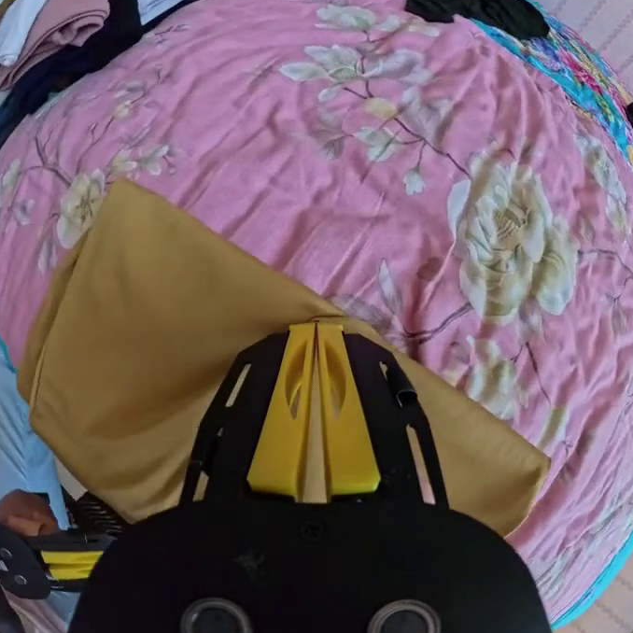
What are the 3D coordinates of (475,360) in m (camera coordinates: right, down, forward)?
(0.129, 0.035, 0.188)

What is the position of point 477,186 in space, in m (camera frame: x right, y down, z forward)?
(0.157, -0.128, 0.210)

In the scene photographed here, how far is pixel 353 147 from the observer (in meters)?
0.213

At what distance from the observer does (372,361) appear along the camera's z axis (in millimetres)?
94

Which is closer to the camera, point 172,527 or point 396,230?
point 172,527

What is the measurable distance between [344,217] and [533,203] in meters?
0.209

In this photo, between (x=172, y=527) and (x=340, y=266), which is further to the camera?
(x=340, y=266)

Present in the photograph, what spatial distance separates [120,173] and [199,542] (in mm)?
292

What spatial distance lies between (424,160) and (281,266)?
170mm

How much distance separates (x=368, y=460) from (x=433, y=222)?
8.25 inches

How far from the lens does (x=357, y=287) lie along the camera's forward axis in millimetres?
200

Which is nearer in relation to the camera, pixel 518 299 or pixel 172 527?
pixel 172 527

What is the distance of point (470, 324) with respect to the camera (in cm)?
19.5

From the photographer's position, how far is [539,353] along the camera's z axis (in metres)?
0.186

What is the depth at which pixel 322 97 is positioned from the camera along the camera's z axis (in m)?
0.216

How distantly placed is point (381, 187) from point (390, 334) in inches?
5.06

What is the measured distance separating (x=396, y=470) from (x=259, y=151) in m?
0.252

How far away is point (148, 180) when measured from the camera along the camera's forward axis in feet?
0.635

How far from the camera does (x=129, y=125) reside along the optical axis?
7.72 inches

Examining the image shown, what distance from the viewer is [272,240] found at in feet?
0.662

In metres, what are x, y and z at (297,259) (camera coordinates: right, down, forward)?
(-0.015, -0.045, 0.201)
